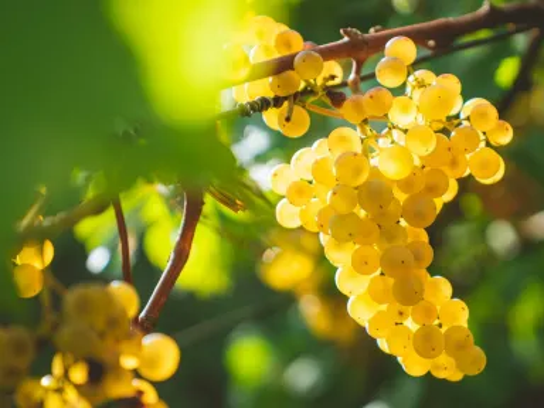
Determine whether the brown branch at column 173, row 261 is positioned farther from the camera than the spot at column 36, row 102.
yes
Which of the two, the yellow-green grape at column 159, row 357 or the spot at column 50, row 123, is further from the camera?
the yellow-green grape at column 159, row 357
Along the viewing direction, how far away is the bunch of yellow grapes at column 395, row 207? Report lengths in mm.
534 mm
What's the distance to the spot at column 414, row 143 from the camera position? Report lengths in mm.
538 mm
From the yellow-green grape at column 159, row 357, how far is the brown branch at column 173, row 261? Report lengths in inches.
3.5 in
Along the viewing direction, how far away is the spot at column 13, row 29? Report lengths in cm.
35.5 cm
